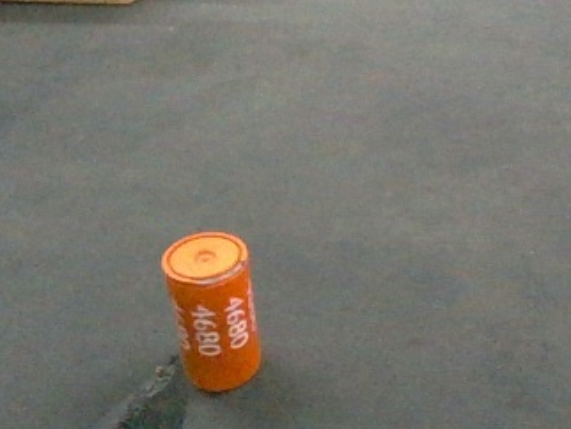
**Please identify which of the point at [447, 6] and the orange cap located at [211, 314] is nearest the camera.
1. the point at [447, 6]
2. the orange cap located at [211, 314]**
2. the orange cap located at [211, 314]

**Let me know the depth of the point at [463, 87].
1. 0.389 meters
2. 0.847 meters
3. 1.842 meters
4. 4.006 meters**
2. 0.847 meters

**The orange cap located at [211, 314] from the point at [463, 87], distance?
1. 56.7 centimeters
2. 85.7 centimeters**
1. 56.7 centimeters

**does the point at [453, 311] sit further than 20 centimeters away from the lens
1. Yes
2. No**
1. Yes

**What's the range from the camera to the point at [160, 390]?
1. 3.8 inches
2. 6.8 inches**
1. 3.8 inches

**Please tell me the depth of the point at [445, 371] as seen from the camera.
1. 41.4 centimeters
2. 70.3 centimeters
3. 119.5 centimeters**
1. 41.4 centimeters

